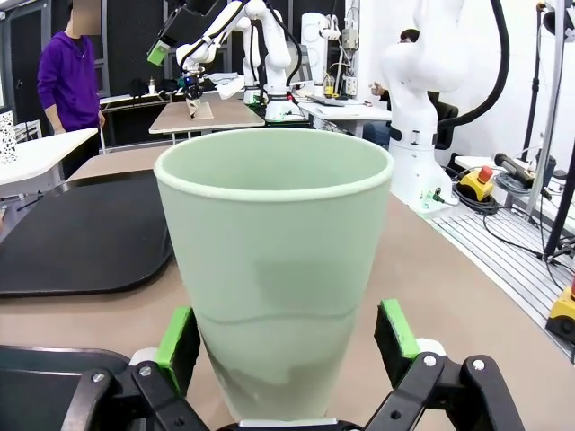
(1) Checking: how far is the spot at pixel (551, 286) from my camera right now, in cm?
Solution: Close to 48.3 centimeters.
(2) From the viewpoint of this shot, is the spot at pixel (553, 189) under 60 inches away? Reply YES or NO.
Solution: YES
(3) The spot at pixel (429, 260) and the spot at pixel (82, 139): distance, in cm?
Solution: Somewhere around 113.6 centimeters.
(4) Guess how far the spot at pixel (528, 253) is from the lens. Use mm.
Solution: It's roughly 592 millimeters from the lens.
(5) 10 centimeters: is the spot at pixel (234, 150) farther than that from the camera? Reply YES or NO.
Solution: YES
